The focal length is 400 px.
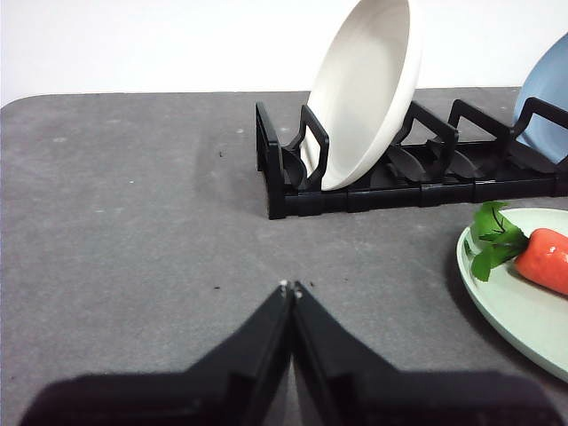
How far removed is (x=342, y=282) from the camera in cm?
31.1

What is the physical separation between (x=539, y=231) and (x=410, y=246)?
0.317ft

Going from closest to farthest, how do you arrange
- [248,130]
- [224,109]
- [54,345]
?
[54,345], [248,130], [224,109]

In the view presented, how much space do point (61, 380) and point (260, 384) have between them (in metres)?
0.21

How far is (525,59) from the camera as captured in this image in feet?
2.61

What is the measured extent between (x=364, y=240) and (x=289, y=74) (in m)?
0.47

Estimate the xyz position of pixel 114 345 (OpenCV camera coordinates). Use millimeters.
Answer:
(-111, 83, 255)

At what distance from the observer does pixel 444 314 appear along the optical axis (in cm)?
28.6

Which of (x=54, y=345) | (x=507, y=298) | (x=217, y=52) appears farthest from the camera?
(x=217, y=52)

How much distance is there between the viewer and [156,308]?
28.2 centimetres

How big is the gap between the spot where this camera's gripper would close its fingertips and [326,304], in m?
0.16

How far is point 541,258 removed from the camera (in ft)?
0.97

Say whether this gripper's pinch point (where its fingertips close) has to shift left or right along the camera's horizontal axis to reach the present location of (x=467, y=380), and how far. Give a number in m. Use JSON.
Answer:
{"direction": "right", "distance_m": 0.024}

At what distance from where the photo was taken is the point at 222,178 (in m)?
0.45

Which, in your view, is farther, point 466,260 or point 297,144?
point 297,144

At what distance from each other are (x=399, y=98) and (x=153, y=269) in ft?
0.78

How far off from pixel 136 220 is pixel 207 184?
0.09 m

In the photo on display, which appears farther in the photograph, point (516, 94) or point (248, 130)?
point (516, 94)

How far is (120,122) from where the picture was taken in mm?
580

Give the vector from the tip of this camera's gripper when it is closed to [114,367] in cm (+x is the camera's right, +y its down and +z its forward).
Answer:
(-10.5, 6.5, 11.0)

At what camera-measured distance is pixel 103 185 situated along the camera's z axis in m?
0.42

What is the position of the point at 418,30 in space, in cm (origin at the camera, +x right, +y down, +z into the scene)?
(10.3, -14.7, 32.5)

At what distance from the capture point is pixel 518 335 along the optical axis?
240mm

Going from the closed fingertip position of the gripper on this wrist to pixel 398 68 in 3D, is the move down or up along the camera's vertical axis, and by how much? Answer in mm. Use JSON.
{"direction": "up", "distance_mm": 152}

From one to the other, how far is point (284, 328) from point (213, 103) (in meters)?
0.61

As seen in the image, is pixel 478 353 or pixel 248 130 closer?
pixel 478 353

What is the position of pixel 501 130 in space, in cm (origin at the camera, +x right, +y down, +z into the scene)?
(23.3, -9.2, 44.6)
